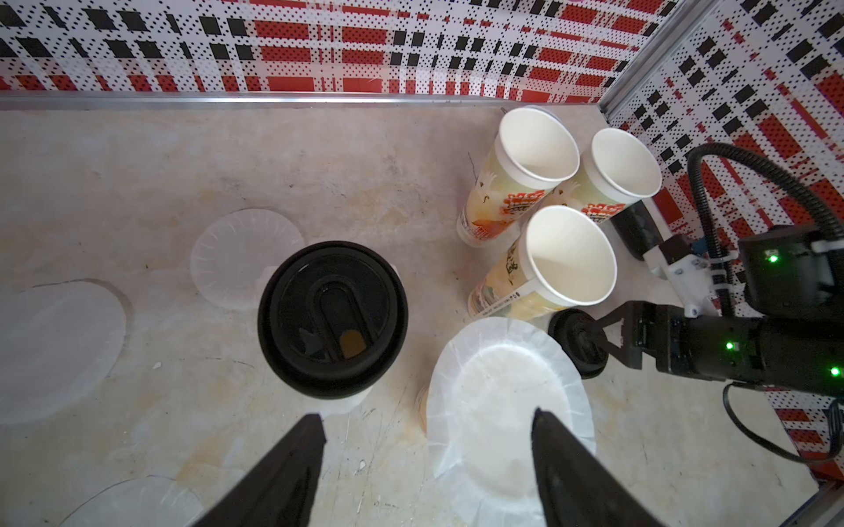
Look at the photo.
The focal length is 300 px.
Lateral offset direction of the black-lidded cup located at (332, 319) relative to the TCP: left or right? left
How far forward along the gripper's pointing direction does the black-lidded cup located at (332, 319) sit relative to the gripper's fingertips? 0.076 m
